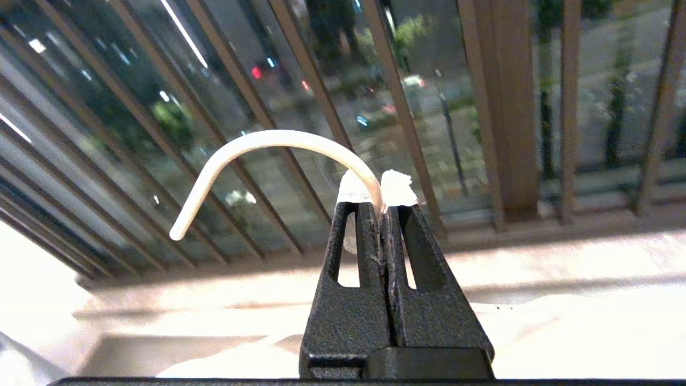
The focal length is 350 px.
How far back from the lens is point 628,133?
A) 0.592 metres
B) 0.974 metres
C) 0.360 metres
A)
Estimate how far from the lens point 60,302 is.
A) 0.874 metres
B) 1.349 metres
B)
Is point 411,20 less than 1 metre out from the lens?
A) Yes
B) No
A)
